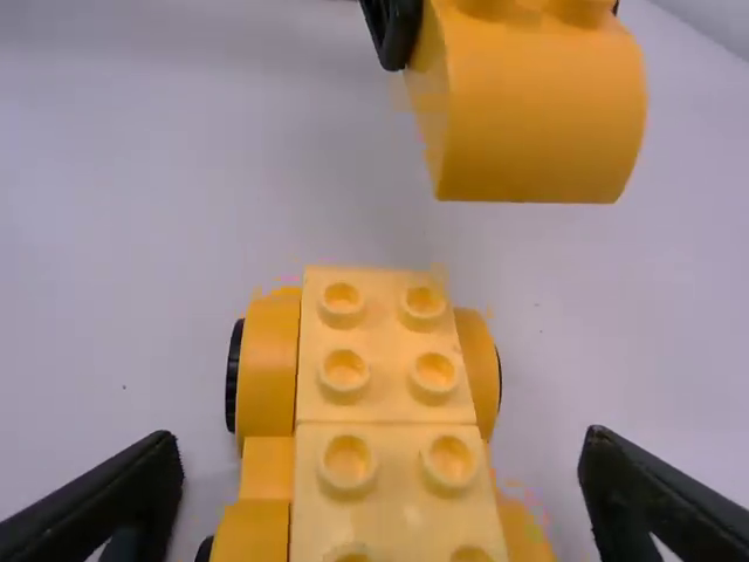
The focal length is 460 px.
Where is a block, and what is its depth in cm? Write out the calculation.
Location: (383, 492)
Opposite edges: (294, 492), (493, 492)
Size in pixels = 493 - 294 = 199 px
Physical size ~ 3.2 cm
Distance = focal length * physical size / size in pixels = 460 * 3.2 / 199 = 7.4 cm
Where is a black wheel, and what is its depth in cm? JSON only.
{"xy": [232, 363], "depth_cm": 9.8}
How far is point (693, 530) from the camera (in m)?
0.062
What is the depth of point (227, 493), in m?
0.103
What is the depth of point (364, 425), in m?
0.079
